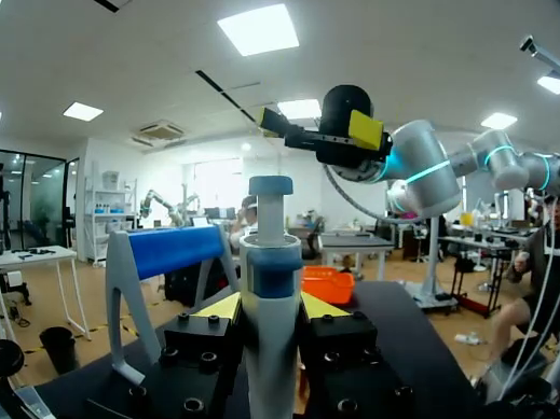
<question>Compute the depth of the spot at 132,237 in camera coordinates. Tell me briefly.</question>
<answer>That's 0.27 m.</answer>
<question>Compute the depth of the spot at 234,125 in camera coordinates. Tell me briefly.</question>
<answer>That's 4.00 m.</answer>
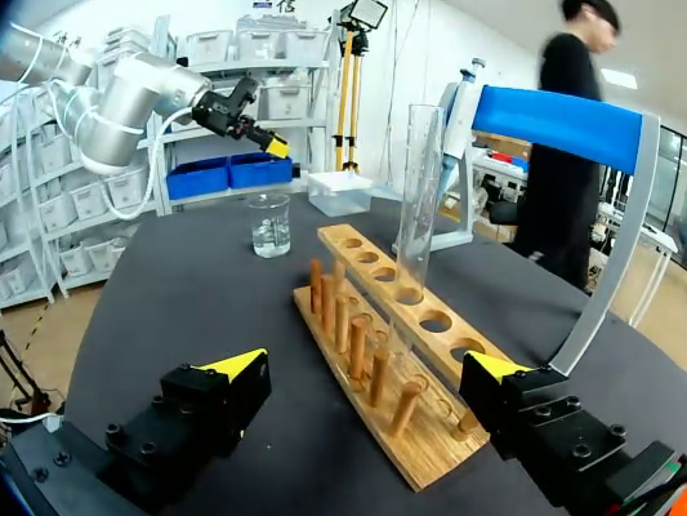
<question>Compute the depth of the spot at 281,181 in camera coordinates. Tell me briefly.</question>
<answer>That's 1.70 m.</answer>
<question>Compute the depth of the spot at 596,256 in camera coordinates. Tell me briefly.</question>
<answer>That's 2.09 m.</answer>
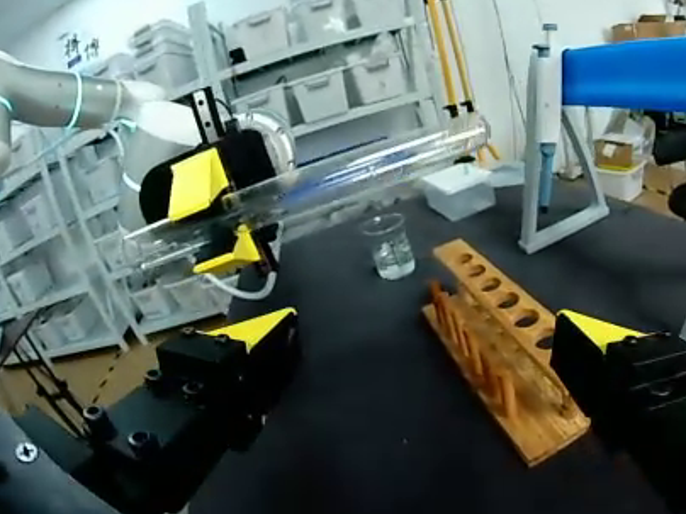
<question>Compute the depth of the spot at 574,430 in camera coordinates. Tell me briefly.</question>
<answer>That's 0.21 m.</answer>
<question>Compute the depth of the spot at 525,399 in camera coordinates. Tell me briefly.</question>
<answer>That's 0.25 m.</answer>
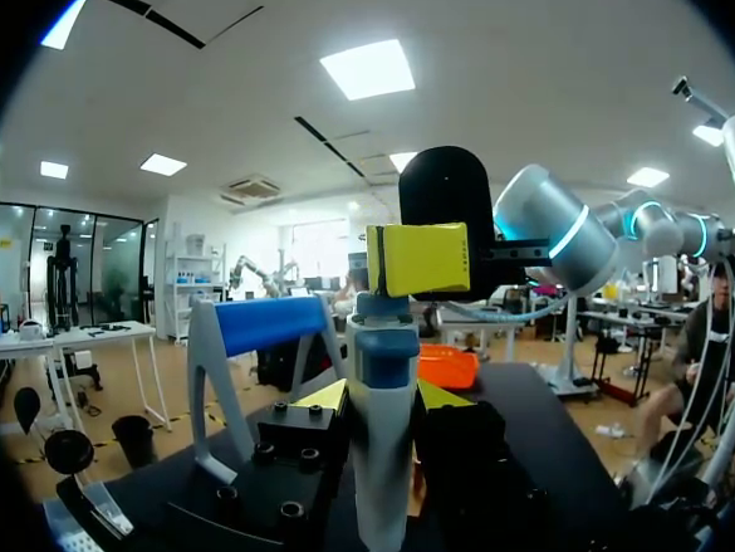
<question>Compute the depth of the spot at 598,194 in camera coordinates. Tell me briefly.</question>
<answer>That's 3.12 m.</answer>
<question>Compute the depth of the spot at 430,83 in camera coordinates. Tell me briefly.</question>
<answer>That's 1.73 m.</answer>
